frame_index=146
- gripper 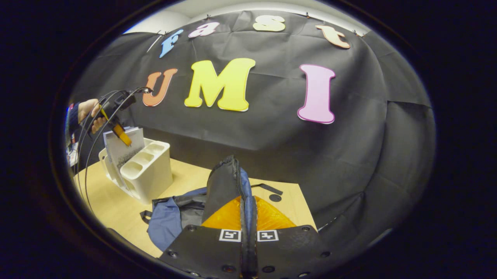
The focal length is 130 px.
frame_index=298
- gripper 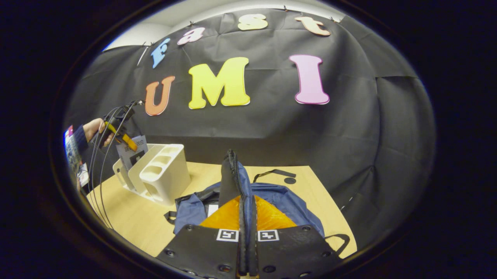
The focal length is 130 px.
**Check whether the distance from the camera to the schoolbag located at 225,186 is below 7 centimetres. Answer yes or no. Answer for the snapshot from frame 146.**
No.

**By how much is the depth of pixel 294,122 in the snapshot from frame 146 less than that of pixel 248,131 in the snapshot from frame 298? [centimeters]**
12.1 centimetres.

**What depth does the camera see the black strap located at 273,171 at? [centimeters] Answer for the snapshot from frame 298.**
62.6 centimetres.

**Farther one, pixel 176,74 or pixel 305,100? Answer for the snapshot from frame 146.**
Pixel 176,74.

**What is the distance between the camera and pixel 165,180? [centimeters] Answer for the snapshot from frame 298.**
33.7 centimetres.

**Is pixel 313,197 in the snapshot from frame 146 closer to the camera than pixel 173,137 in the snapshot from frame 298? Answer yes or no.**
Yes.

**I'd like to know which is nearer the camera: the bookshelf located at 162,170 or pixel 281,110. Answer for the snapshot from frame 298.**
The bookshelf located at 162,170.

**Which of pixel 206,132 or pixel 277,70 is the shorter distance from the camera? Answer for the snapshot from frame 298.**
Pixel 277,70.

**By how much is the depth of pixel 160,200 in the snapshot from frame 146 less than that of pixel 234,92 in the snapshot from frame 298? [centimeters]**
22.5 centimetres.

